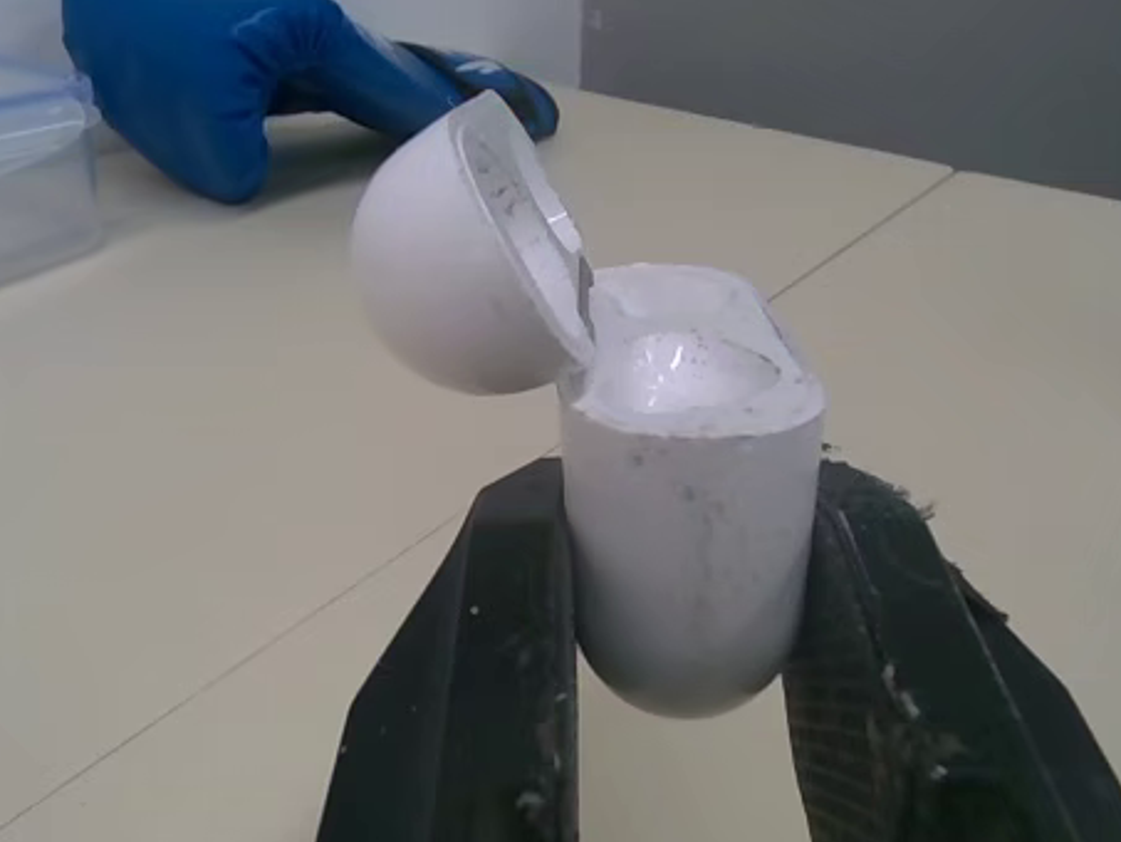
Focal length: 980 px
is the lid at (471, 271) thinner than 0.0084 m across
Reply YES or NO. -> NO
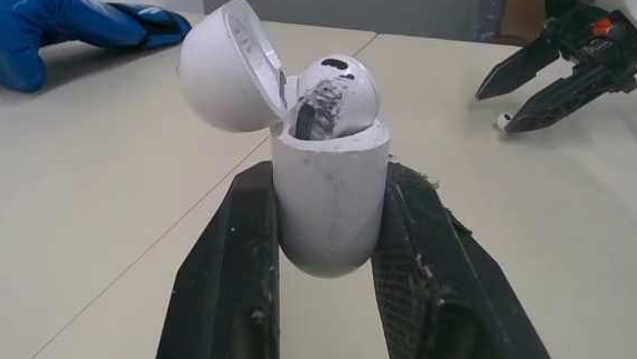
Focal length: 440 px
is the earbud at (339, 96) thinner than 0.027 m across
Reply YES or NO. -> YES
